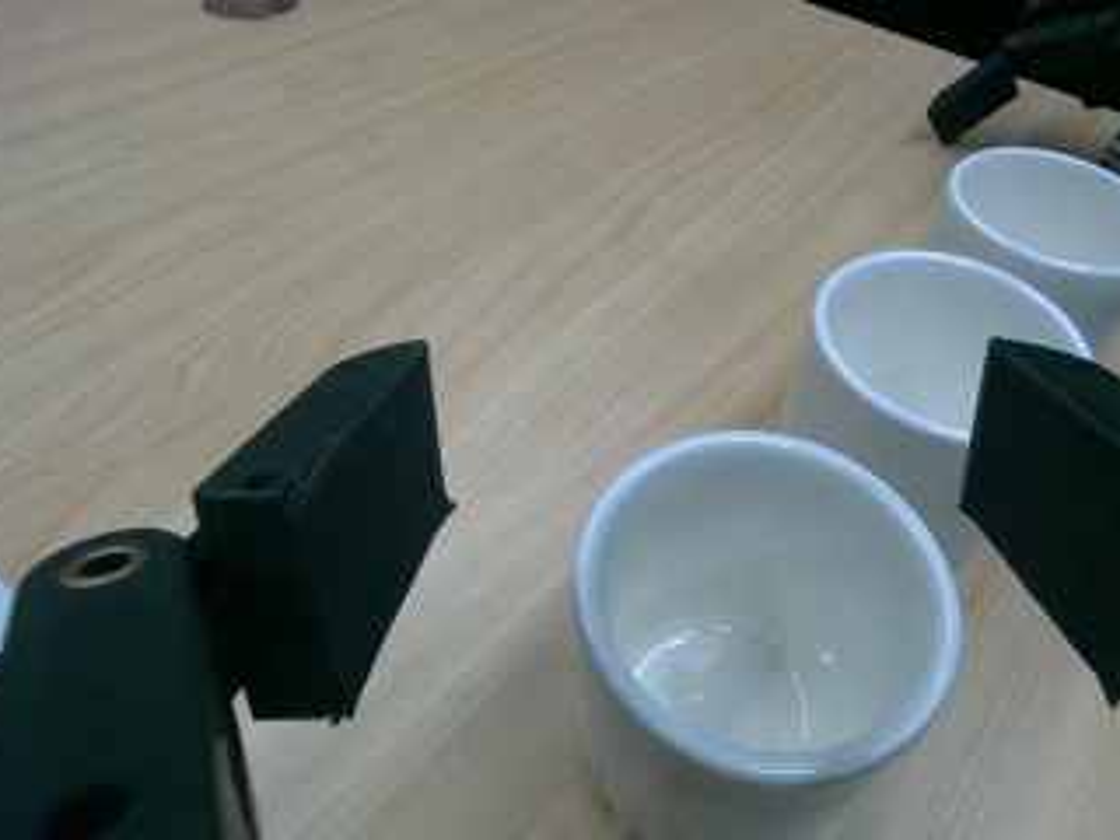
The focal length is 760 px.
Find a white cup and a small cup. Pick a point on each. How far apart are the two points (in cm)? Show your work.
White cup: at (768, 603), depth: about 17.5 cm
Small cup: at (911, 309), depth: about 19.2 cm
Offset in the image plane: about 8.0 cm
Depth offset = 19.2 - 17.5 = 1.7 cm
Distance = sqrt(offset in the image plane^2 + depth offset^2) = sqrt(8.0^2 + 1.7^2) = 8.2 cm
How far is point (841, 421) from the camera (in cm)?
16.3
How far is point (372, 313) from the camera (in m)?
0.260
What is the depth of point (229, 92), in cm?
35.1
